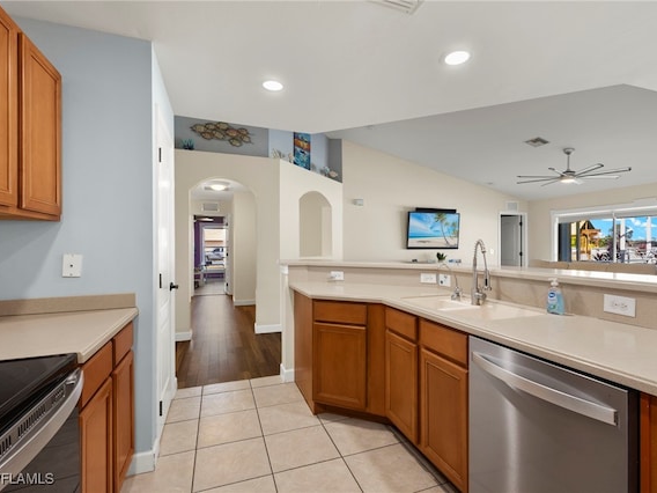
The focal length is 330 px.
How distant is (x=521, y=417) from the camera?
1.20 meters

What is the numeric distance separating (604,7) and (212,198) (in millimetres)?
8126

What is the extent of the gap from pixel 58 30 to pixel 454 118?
454 cm

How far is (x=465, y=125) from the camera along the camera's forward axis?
4.97 meters

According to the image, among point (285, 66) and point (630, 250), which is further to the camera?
point (630, 250)

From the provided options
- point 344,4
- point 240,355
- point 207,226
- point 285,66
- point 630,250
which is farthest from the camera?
point 207,226

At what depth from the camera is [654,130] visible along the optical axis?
430 centimetres

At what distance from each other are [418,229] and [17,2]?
21.7ft

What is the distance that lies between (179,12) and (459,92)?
187 centimetres

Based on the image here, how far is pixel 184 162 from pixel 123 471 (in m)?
3.69

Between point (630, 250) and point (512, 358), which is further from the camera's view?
point (630, 250)

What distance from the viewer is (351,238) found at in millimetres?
6613

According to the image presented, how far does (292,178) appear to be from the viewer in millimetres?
5078

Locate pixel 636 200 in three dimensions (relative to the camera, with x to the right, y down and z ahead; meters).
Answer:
(6.12, -0.91, 6.16)

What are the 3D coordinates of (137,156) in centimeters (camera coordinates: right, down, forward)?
(-108, -51, 190)

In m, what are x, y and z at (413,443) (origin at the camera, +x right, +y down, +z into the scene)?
(0.50, 1.15, 1.88)

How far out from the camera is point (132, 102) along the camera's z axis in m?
1.89

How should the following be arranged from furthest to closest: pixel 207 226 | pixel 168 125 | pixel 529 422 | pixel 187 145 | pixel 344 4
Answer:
pixel 207 226
pixel 187 145
pixel 168 125
pixel 344 4
pixel 529 422

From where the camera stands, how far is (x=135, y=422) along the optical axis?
1.90 m

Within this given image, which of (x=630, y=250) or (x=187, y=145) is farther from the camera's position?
(x=630, y=250)

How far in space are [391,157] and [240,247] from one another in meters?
3.84

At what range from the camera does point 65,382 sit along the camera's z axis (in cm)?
107

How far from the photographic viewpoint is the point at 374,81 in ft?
7.48
